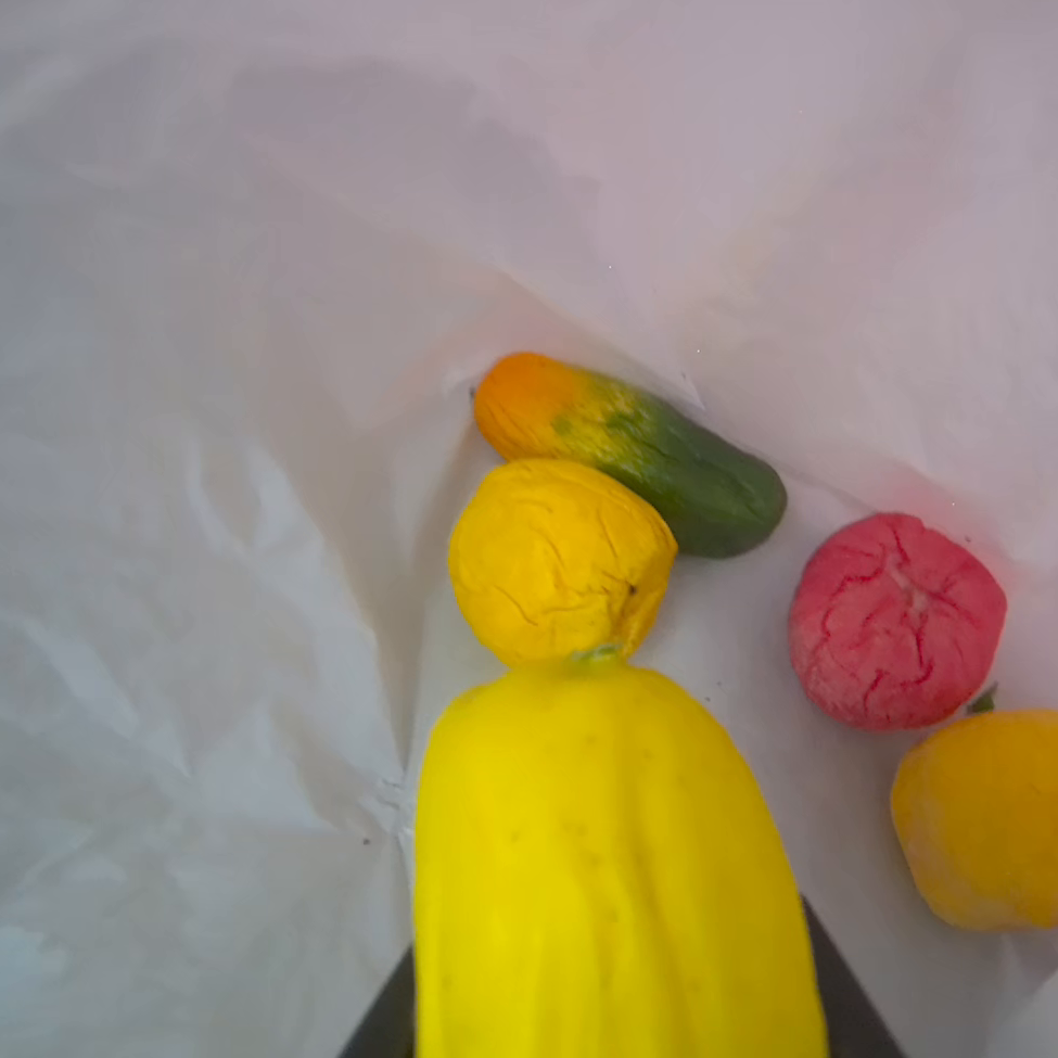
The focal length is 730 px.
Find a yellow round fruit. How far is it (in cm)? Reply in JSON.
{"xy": [558, 561], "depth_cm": 22.6}
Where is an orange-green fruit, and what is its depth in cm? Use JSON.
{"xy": [628, 453], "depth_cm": 26.4}
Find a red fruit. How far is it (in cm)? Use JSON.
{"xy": [894, 621], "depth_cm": 23.7}
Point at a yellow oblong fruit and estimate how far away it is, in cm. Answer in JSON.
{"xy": [612, 870], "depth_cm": 7.2}
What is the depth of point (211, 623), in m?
0.258
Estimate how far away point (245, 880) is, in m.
0.222
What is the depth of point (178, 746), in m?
0.237
